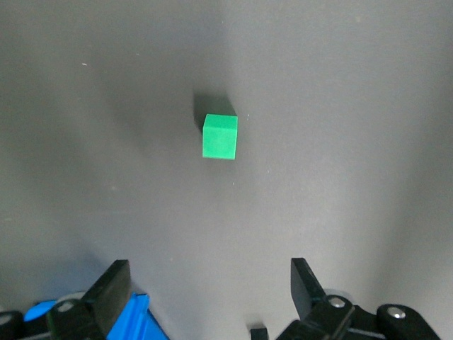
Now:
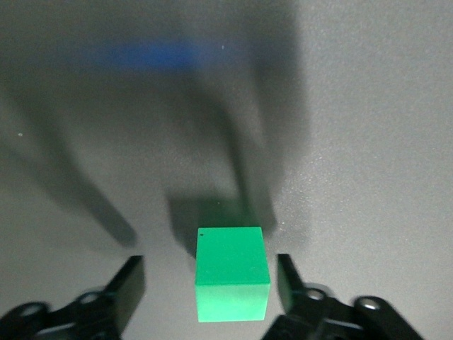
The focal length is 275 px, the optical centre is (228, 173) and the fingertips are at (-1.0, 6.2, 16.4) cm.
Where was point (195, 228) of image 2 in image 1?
[205, 113]
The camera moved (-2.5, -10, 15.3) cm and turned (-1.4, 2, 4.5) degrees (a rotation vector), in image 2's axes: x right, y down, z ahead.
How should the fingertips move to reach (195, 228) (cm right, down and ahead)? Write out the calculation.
Match in image 1: (205, 113)
Lens distortion: small
Corrected for the turn = (205, 113) rotated by (1.4, -2, -4.5) degrees = (190, 108)
Shift in y = 108 − 228 = -120 px
Pixels from centre = 108 − 173 = -65 px
Depth = (focal length × move down − pixels from centre × move ahead) ÷ shift = (275 × (-10) − (-65) × 15.3) ÷ (-120) = (-2750 − (-994.5)) ÷ (-120) = -1755.5 ÷ (-120) = 14.6 cm
Right of the camera = (x − centre x) × depth ÷ focal length = (195 − 228) × 14.6 ÷ 275 = -1.8 cm
Down from the camera = (y − centre y) × depth ÷ focal length = (228 − 173) × 14.6 ÷ 275 = 2.9 cm
Offset = (right, down, depth) − fingertips = (-1.8, 2.9, 14.6) − (-1.0, 6.2, 16.4) = (-0.8, -3.3, -1.8) cm
Between the fingers? no
